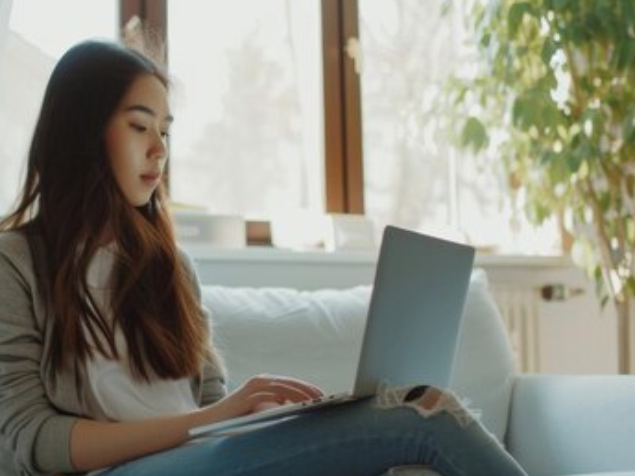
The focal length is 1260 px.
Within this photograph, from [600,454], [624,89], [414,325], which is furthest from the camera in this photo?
[624,89]

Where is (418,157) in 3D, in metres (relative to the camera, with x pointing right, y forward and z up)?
(0.28, 3.50, 0.22)

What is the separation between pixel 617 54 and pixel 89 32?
1286 mm

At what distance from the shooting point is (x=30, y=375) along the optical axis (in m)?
1.51

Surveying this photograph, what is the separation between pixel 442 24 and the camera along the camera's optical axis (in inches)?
139

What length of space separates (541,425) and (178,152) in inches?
50.5

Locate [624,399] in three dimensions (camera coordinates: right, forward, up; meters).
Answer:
(0.50, 2.09, -0.26)

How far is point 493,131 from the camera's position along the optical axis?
3.52 m

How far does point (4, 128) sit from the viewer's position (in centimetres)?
285

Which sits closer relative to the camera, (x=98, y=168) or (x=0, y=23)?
(x=98, y=168)

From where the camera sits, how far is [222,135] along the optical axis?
10.5ft

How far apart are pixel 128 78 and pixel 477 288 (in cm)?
106

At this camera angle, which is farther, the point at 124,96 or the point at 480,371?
the point at 480,371

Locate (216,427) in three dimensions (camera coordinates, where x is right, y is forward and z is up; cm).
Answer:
(-10, 132, -20)

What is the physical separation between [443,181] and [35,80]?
4.01 ft

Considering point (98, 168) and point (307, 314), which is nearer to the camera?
point (98, 168)

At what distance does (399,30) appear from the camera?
3471mm

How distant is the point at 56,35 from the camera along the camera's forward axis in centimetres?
294

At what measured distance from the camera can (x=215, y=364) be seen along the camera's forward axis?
176 centimetres

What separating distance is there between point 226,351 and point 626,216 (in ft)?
4.60

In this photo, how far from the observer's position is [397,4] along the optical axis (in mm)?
3474

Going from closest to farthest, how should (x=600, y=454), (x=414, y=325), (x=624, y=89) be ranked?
(x=414, y=325) < (x=600, y=454) < (x=624, y=89)

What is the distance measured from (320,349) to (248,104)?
114cm
